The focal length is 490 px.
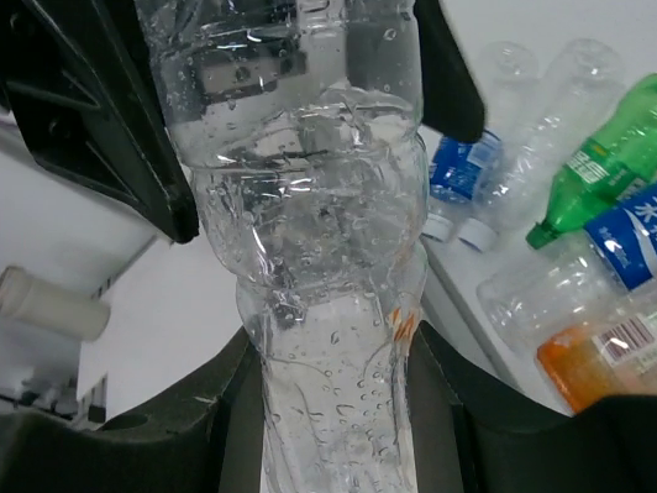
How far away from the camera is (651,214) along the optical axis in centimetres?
31.4

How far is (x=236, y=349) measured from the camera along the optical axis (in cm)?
11.7

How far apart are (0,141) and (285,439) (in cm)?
89.9

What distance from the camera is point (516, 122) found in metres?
0.494

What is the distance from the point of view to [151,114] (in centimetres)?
12.3

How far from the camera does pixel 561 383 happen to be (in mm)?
306

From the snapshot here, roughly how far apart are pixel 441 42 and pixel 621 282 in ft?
0.814

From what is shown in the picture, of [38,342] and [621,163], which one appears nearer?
[621,163]

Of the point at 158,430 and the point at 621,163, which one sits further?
the point at 621,163

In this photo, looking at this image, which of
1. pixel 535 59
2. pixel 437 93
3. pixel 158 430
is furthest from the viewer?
pixel 535 59

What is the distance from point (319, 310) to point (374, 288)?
0.048 feet

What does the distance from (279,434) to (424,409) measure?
4.4 centimetres

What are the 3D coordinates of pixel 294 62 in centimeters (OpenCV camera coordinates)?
(-0.7, -3.8, 10.1)

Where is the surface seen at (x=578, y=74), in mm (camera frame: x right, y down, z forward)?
(247, -170, 470)

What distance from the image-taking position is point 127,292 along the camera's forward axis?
973 mm

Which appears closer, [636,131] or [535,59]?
[636,131]

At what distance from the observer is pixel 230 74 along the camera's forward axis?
0.333ft

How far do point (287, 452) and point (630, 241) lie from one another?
289 millimetres

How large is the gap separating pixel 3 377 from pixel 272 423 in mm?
1397

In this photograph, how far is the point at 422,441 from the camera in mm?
112

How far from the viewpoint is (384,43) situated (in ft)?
0.347

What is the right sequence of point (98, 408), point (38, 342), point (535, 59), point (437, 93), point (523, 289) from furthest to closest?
1. point (38, 342)
2. point (98, 408)
3. point (535, 59)
4. point (523, 289)
5. point (437, 93)

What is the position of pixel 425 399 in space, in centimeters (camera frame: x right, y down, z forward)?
(2.2, 3.4, 10.6)
